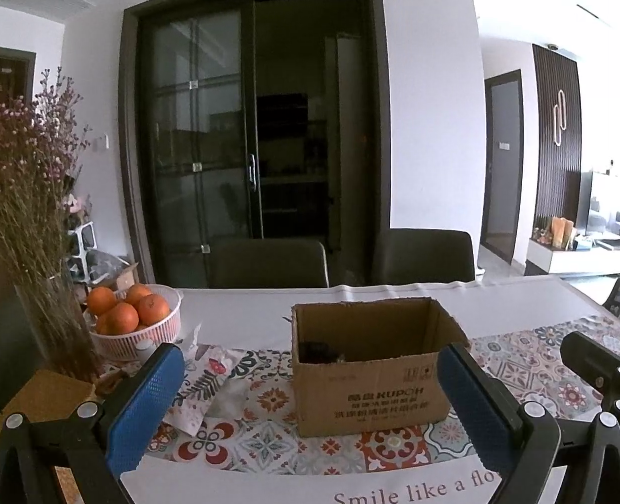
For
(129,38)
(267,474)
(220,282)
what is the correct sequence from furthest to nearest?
(129,38) > (220,282) > (267,474)

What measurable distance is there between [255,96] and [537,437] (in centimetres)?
179.9

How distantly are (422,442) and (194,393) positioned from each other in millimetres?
356

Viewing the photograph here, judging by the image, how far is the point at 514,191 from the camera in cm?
294.8

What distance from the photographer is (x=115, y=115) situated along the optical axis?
4.816 feet

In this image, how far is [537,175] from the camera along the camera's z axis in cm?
227.1

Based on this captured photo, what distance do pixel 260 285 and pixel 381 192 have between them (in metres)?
0.974

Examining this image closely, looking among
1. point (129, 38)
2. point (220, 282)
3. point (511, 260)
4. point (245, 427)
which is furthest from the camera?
point (511, 260)

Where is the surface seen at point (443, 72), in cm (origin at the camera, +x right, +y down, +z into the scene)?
(74.6, -100.5, 138.9)

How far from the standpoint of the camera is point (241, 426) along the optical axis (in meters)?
0.414

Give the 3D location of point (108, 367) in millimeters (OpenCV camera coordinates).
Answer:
(-423, 240, 509)

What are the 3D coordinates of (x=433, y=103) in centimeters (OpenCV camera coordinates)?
(67.6, -81.6, 145.2)

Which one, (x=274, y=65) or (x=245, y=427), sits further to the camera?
(x=274, y=65)

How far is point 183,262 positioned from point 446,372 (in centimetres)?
200.0

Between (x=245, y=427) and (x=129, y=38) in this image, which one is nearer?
(x=245, y=427)

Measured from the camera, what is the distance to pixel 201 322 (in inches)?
28.08

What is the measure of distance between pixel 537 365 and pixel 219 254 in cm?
92.5

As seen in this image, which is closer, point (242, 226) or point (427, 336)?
point (427, 336)

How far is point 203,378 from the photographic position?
45.1cm

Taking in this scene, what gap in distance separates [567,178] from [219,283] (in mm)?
3274

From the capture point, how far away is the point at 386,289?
86.2cm

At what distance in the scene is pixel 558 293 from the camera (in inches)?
29.16

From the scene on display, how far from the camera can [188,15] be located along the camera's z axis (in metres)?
1.379
